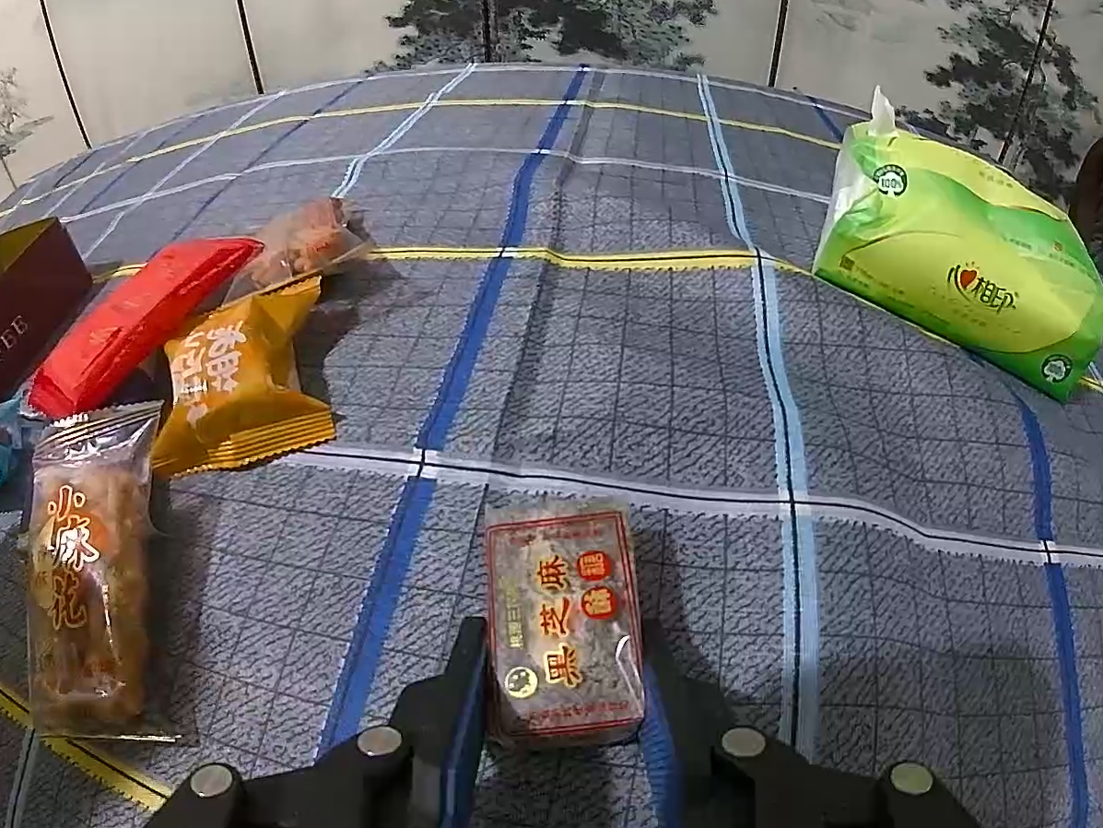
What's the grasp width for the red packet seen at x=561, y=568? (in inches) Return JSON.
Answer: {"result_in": 1.2}
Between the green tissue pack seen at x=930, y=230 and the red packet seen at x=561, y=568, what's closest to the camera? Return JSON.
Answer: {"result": "red packet"}
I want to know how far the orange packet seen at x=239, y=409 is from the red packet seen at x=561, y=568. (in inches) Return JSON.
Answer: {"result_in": 4.2}
